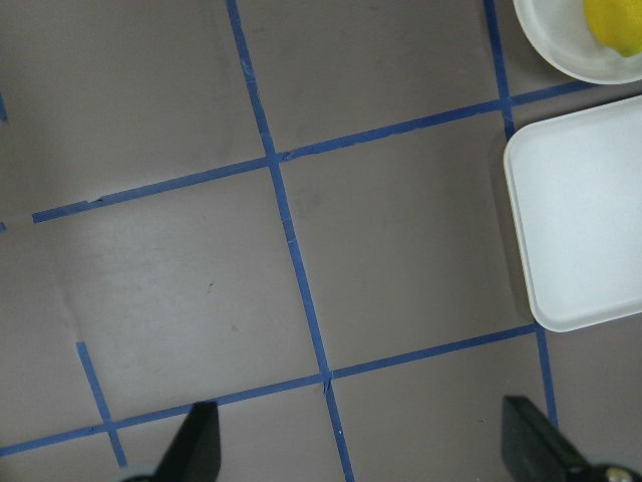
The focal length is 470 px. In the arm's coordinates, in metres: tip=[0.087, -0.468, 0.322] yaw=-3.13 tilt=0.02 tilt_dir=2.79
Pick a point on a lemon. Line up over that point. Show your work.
Lemon: pixel (614, 20)
Going straight down, the gripper lands at: (329, 259)
Error right in the image ≈ 0.258 m
Error up in the image ≈ 0.217 m
Image right, in the arm's axes = (cos(yaw), sin(yaw)) = (cos(-3.13), sin(-3.13)) = (-1.000, -0.012)
Image up, in the arm's axes = (-sin(yaw), cos(yaw)) = (0.012, -1.000)
Move = error right × image right + error up × image up = 0.258 × (-1.000, -0.012) + 0.217 × (0.012, -1.000) = (-0.255, -0.220) m
New position = tip + move = (0.087, -0.468) + (-0.255, -0.220) = (-0.168, -0.688) m
Distance to move = √((-0.255)² + (-0.220)²) = 0.337 m
Lined up before the move (within 0.02 m)? 0.337 ≥ 0.02, so no
